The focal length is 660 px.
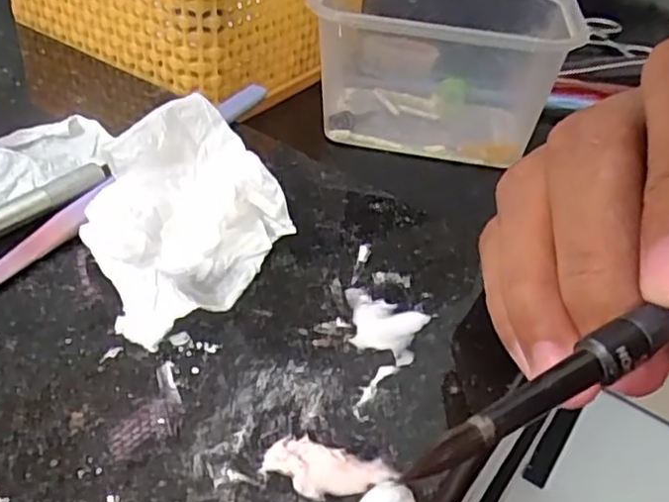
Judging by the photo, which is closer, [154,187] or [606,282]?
[606,282]

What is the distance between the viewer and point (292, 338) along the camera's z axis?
0.529ft

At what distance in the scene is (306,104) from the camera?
313 mm

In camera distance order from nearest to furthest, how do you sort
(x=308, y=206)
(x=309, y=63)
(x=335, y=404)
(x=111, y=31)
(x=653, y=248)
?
(x=653, y=248) < (x=335, y=404) < (x=308, y=206) < (x=111, y=31) < (x=309, y=63)

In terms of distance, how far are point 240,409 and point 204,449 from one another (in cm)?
1.2

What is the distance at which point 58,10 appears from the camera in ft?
0.922

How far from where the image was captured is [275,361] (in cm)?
15.5

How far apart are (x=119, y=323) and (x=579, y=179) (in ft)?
0.353

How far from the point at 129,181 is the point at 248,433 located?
8.1 cm

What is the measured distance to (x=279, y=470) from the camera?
0.133 meters

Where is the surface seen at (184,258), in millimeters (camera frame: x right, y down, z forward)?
(-39, 2, 172)

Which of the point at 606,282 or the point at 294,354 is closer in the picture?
the point at 606,282

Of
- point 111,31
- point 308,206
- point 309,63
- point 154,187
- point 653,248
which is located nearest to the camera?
point 653,248

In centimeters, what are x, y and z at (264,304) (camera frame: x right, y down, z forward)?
(-1.8, 1.4, 17.0)

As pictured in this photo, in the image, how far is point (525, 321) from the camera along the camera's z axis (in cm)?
13.7

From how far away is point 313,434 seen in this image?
0.141 m

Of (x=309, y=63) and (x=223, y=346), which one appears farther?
(x=309, y=63)

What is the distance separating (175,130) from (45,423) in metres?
0.092

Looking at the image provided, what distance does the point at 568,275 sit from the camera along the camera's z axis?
12.8 cm

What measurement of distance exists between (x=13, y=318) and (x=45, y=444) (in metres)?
0.039

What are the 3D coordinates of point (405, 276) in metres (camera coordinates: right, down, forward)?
(0.020, 0.007, 0.183)

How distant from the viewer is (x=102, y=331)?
0.157 metres

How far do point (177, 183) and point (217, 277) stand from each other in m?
0.034
